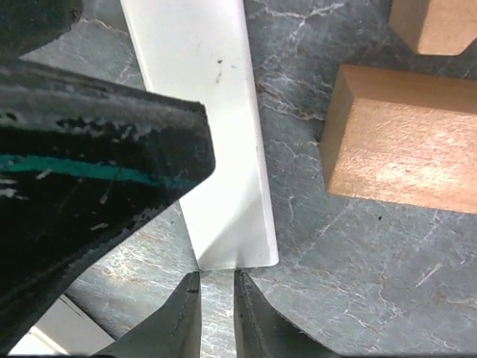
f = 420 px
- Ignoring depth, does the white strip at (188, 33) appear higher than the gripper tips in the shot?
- Yes
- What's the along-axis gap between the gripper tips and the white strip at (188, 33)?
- 2.0 cm
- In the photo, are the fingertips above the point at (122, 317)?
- Yes
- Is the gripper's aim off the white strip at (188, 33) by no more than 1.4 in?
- No
